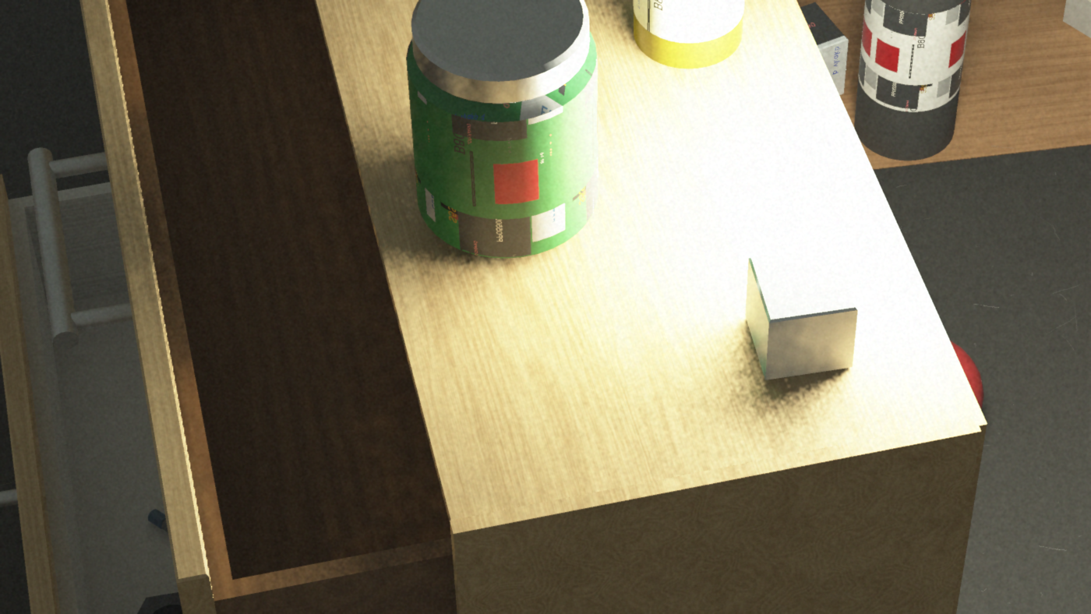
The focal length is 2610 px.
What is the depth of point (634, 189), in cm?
106.9
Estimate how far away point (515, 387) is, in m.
0.999
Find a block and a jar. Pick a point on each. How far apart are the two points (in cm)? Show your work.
Block: pixel (800, 312), depth ≈ 97.5 cm
Jar: pixel (503, 122), depth ≈ 98.2 cm
Difference in the image plane ≈ 13.2 cm
Depth difference = 98.2 - 97.5 = 0.7 cm
Distance = √(difference in the image plane² + depth difference²) = √(13.2² + 0.7²) = 13.2 cm
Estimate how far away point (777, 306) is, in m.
0.978
